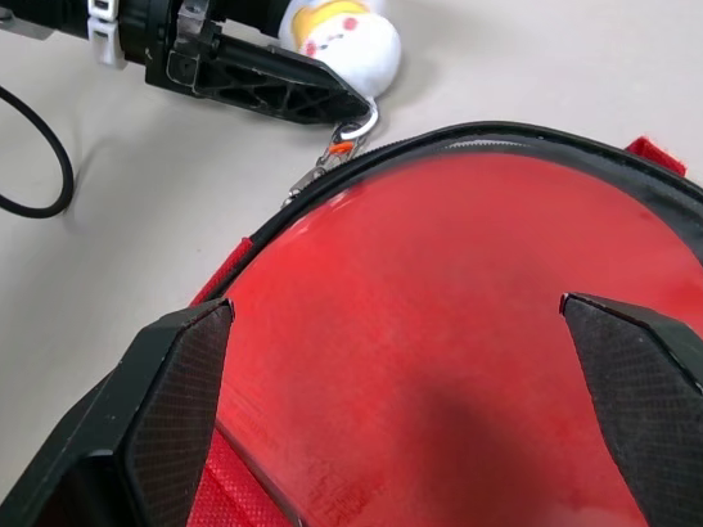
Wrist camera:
<question>Would you say pixel <115, 481> or pixel <222, 124> is farther from the camera?</question>
<answer>Pixel <222, 124>.</answer>
<question>What is the distance between the camera and the small clip at pixel <343, 142> in cm? No need to be exact.</question>
<answer>23 centimeters.</answer>
<question>Estimate the distance from the camera to pixel <429, 21>. In cm, please. No need to be exact.</question>
<answer>27 centimeters.</answer>
<question>distance from camera to pixel <560, 190> in cm? No need to be exact.</question>
<answer>17 centimeters.</answer>
<question>How far is pixel <86, 166> from me, looking through this camera in cm? No need to be exact.</question>
<answer>27 centimeters.</answer>
<question>Distance from pixel <560, 190> to the small clip at pixel <343, 142> in cm? No need to be exact.</question>
<answer>10 centimeters.</answer>
<question>How far is pixel <86, 166> from pixel <504, 378> in cm? No need to be exact.</question>
<answer>24 centimeters.</answer>
<question>How far away does pixel <504, 378> sit from the point where this was shot in cm? No need to be exact.</question>
<answer>13 centimeters.</answer>
